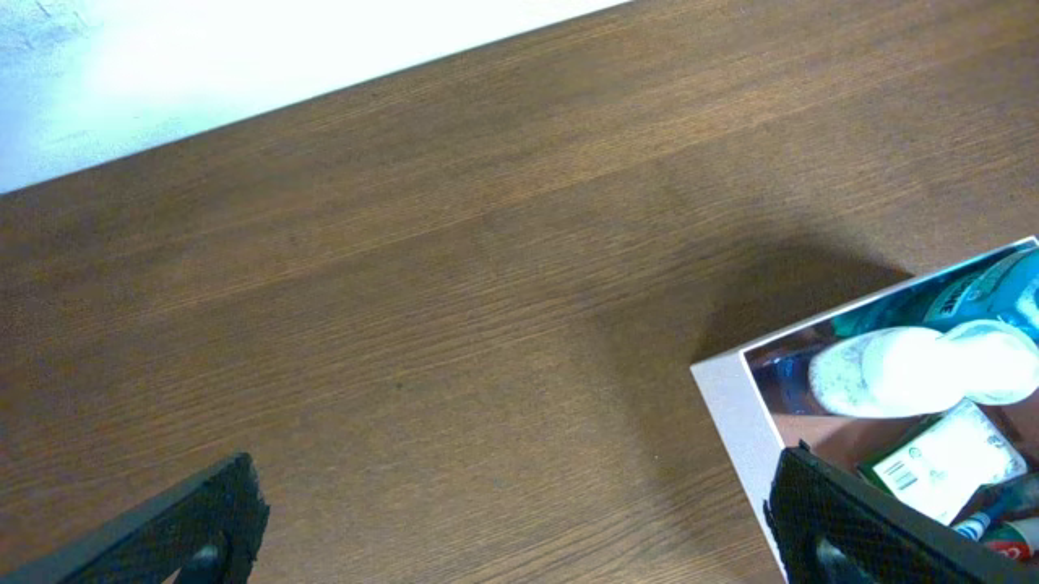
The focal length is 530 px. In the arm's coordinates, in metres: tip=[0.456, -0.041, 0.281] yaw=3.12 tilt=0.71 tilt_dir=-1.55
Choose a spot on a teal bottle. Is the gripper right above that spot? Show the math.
Teal bottle: pixel (994, 292)
Where the gripper would land: (535, 444)
Offset right in the image ≈ 0.251 m
Offset up in the image ≈ 0.083 m
Image right, in the arm's axes = (cos(yaw), sin(yaw)) = (cos(3.12), sin(3.12)) = (-1.000, 0.022)
Image up, in the arm's axes = (-sin(yaw), cos(yaw)) = (-0.022, -1.000)
Move = offset right × image right + offset up × image up = 0.251 × (-1.000, 0.022) + 0.083 × (-0.022, -1.000) = (-0.253, -0.077) m
Target = tip + move = (0.456, -0.041) + (-0.253, -0.077) = (0.203, -0.118) m
Distance to move = √((-0.253)² + (-0.077)²) = 0.264 m
Lined up (within 0.02 m)? 0.264 ≥ 0.02, so no
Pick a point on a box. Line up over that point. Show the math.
Box: pixel (758, 430)
Where the gripper would land: (535, 444)
Offset right in the image ≈ 0.130 m
Offset up in the image ≈ 0.011 m
Image right, in the arm's axes = (cos(yaw), sin(yaw)) = (cos(3.12), sin(3.12)) = (-1.000, 0.022)
Image up, in the arm's axes = (-sin(yaw), cos(yaw)) = (-0.022, -1.000)
Move = offset right × image right + offset up × image up = 0.130 × (-1.000, 0.022) + 0.011 × (-0.022, -1.000) = (-0.130, -0.008) m
Target = tip + move = (0.456, -0.041) + (-0.130, -0.008) = (0.326, -0.049) m
Distance to move = √((-0.130)² + (-0.008)²) = 0.130 m
Lined up before moving (within 0.02 m)? 0.130 ≥ 0.02, so no
